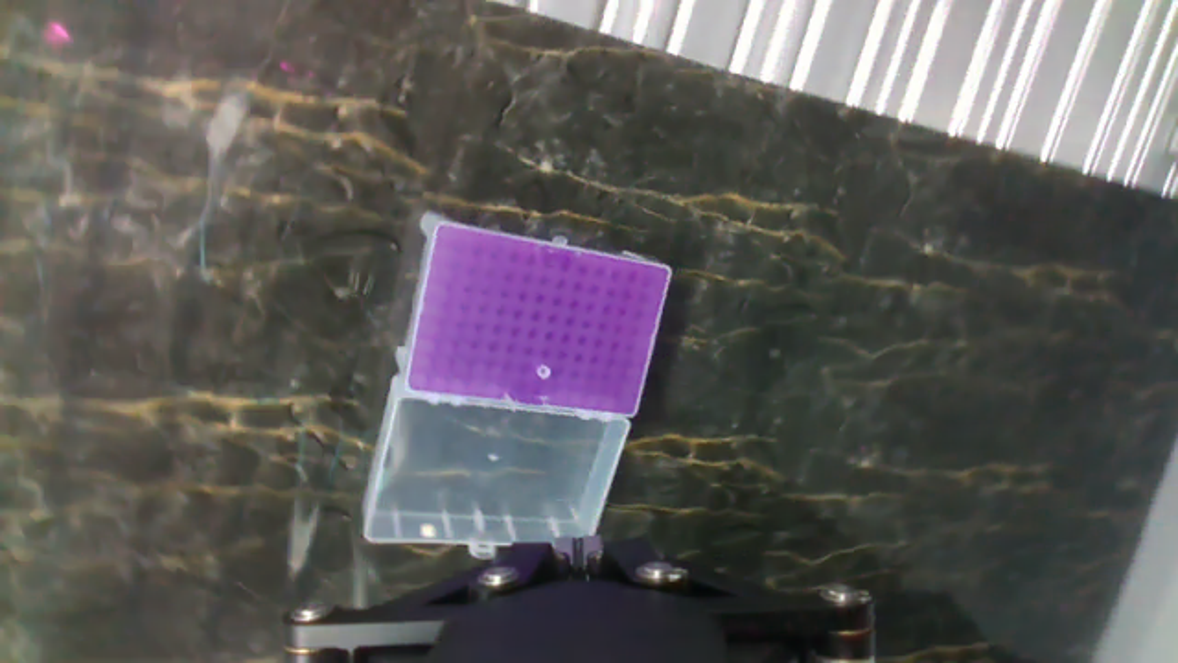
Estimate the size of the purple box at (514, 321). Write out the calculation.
True size ≈ 12.1 cm
Endpoints: (416, 303), (651, 348)
Apparent size = √((651 − 416)² + (348 − 303)²) = 239 px
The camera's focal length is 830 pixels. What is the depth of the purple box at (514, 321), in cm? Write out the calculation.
Depth = focal length × true size / apparent size = 830 × 12.1 / 239 = 42.0 cm
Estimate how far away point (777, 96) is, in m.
0.47
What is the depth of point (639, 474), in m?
0.50
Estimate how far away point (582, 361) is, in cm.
41.8
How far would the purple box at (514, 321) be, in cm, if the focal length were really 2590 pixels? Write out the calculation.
Depth = focal length × true size / apparent size = 2590 × 12.1 / 239 = 131.1 cm
